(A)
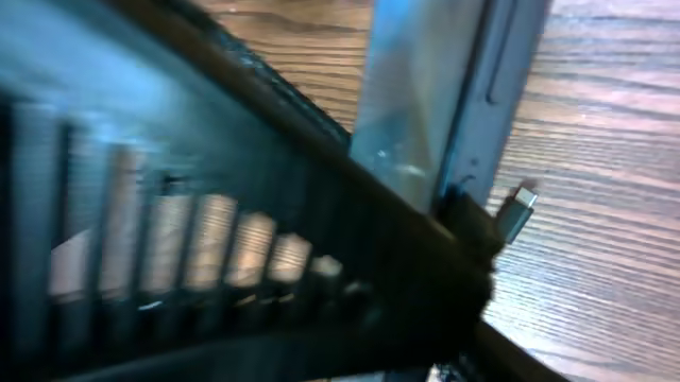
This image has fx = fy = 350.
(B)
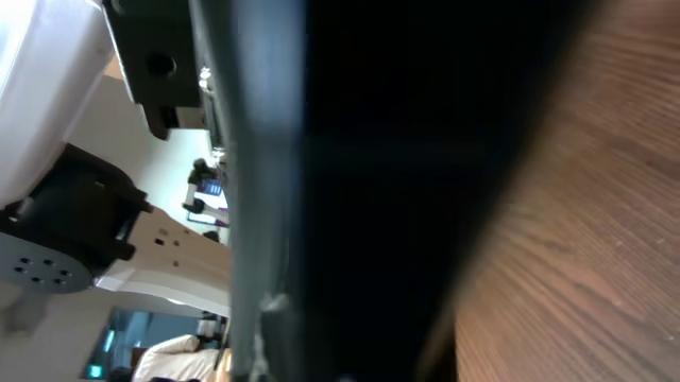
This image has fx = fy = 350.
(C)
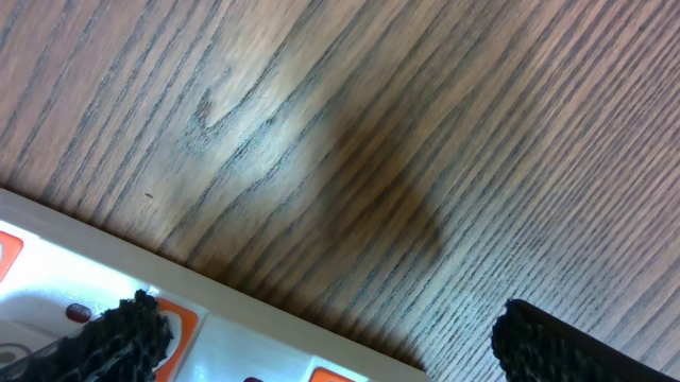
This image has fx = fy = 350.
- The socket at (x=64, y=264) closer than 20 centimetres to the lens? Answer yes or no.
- yes
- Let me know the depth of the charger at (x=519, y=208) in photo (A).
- 16.0 centimetres
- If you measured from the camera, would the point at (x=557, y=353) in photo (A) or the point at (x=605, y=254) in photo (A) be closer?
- the point at (x=605, y=254) in photo (A)
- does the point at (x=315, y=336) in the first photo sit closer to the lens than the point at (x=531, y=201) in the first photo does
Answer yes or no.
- yes
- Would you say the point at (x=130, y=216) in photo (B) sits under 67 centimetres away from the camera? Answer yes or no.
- yes
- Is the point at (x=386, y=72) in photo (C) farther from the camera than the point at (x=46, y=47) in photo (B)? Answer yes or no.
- no
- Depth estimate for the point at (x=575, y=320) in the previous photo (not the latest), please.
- 25.9 centimetres
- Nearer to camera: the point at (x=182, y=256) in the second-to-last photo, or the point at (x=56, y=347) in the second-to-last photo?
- the point at (x=182, y=256) in the second-to-last photo
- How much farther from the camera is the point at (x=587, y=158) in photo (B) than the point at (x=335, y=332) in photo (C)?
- 15.6 centimetres
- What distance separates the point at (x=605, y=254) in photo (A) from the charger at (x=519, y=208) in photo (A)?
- 4.3 centimetres
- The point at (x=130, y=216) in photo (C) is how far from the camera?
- 11.7 centimetres
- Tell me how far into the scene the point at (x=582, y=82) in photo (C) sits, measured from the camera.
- 11.1 centimetres
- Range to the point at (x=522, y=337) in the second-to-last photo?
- 29.6 centimetres
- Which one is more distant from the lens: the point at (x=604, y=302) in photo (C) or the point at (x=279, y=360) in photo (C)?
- the point at (x=604, y=302) in photo (C)
